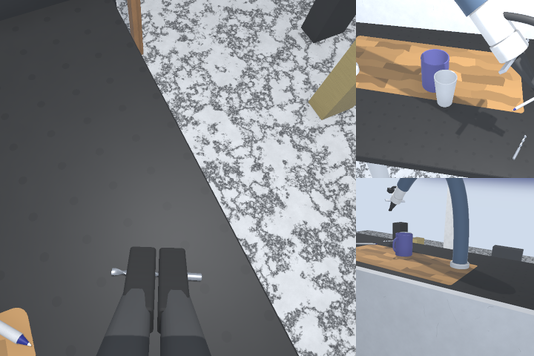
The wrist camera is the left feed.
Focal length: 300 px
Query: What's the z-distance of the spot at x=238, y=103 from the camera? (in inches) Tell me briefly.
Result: In camera coordinates, the spot at x=238, y=103 has a depth of 55.6 inches.
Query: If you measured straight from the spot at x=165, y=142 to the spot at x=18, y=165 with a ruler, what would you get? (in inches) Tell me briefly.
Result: The 3D distance between the spot at x=165, y=142 and the spot at x=18, y=165 comes to 6.5 inches.
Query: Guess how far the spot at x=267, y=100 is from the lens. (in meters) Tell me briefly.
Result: The camera is separated from the spot at x=267, y=100 by 1.427 meters.
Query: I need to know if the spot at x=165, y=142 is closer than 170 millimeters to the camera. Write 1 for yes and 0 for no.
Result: 0
